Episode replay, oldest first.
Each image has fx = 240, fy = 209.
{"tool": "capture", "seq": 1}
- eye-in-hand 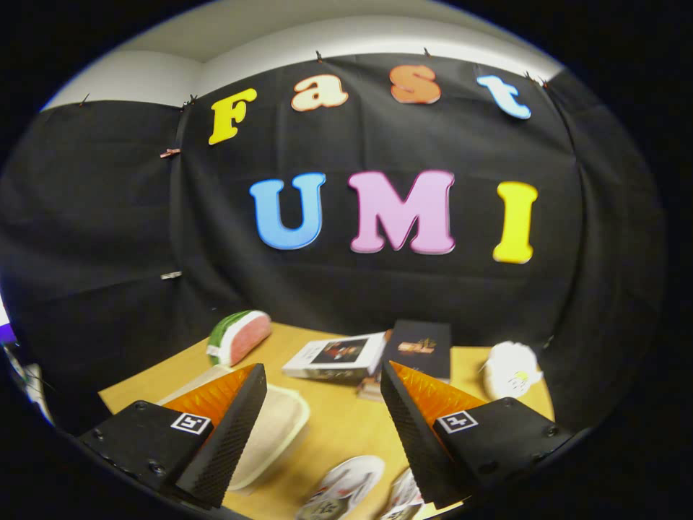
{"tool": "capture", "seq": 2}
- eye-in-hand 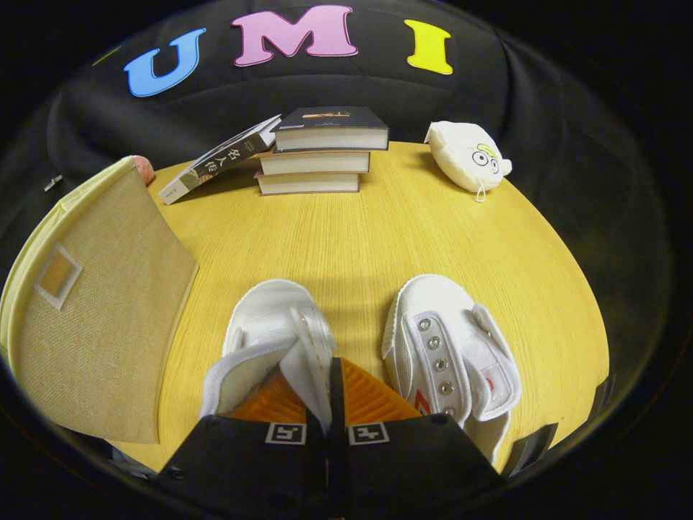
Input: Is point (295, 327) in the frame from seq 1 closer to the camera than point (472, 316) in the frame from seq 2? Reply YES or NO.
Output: NO
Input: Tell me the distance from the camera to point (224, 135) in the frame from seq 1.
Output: 35.6 inches
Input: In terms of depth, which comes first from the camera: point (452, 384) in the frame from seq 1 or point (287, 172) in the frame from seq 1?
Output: point (452, 384) in the frame from seq 1
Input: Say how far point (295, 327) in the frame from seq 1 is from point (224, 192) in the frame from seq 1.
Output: 30.8 inches
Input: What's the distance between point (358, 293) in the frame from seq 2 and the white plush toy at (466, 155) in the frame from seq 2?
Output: 13.2 inches
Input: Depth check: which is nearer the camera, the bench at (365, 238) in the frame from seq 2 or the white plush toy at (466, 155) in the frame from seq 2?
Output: the bench
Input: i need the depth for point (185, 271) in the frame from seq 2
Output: 8.8 inches
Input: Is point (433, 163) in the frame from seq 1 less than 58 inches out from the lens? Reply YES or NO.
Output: YES
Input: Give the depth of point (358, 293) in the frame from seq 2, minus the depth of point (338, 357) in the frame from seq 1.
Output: -12.3 inches
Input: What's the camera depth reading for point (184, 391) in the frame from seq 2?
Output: 5.7 inches
